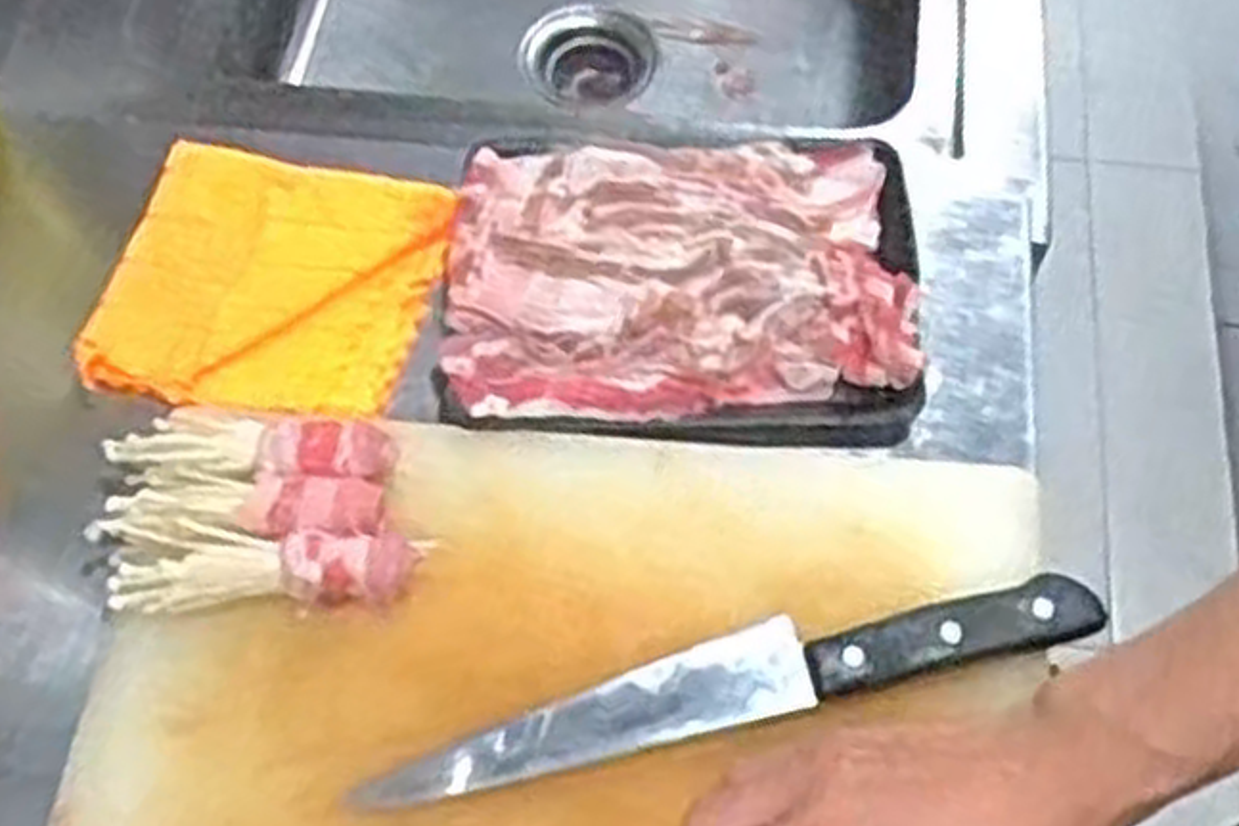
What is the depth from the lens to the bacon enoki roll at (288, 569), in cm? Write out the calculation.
Opposite edges: (107, 580), (423, 561)
Actual size across the line of sight ≈ 13.3 cm
Size in the image = √((423 - 107)² + (580 - 561)²) = 317 px
Focal length ≈ 1440 px
Depth = focal length · actual size / size in the image = 1440 · 13.3 / 317 = 60.4 cm
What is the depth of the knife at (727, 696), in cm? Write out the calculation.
Opposite edges: (352, 792), (1098, 595)
Actual size across the line of sight ≈ 31.4 cm
Size in the image = √((1098 - 352)² + (792 - 595)²) = 772 px
Depth = focal length · actual size / size in the image = 1440 · 31.4 / 772 = 58.6 cm
